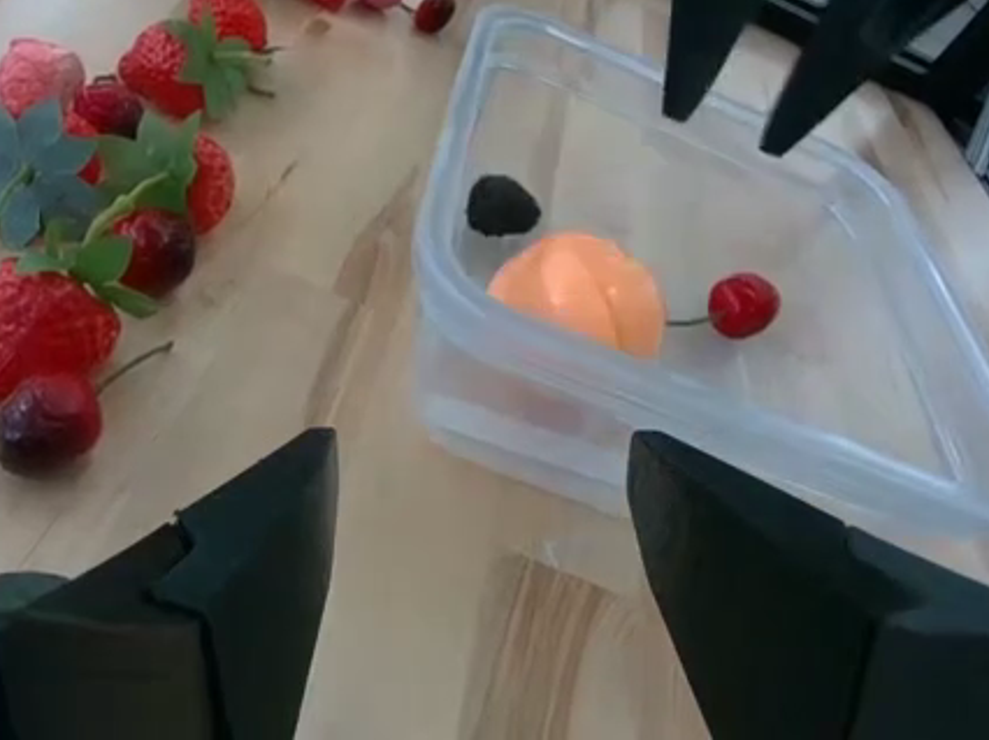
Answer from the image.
From the camera's view, is it untrue that the red cherry at pixel x=744, y=295 is not to the right of the dark berry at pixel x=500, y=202?
yes
Would the red cherry at pixel x=744, y=295 sit on the right once the photo is rotated through 180 degrees?
no
